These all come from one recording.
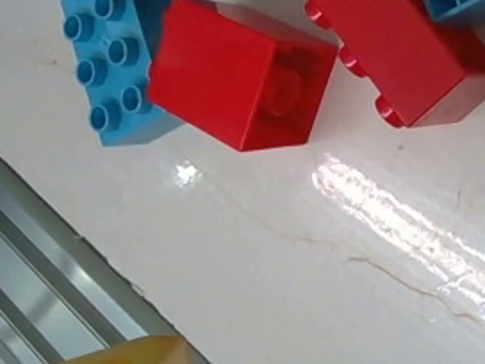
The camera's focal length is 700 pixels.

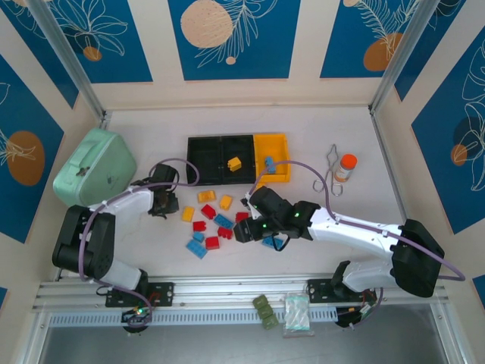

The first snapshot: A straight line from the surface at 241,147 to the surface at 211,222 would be 5.7 cm long.
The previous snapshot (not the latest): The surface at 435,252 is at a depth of 18.9 cm.
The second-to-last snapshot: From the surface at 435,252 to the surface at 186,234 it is 9.2 cm.
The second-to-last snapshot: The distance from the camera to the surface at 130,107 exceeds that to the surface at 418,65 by 7.4 cm.
